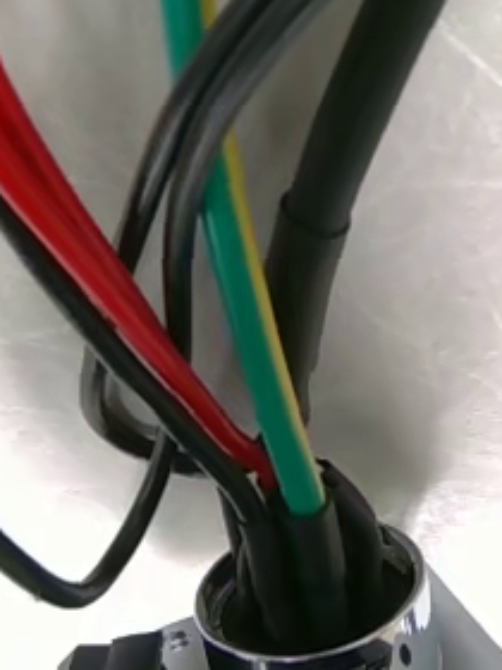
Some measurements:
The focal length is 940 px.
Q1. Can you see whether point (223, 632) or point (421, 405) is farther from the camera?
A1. point (421, 405)

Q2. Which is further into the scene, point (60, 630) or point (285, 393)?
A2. point (60, 630)

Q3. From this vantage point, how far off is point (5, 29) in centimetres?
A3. around 10 cm

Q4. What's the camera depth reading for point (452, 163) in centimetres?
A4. around 11 cm

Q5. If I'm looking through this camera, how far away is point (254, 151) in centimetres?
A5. around 11 cm

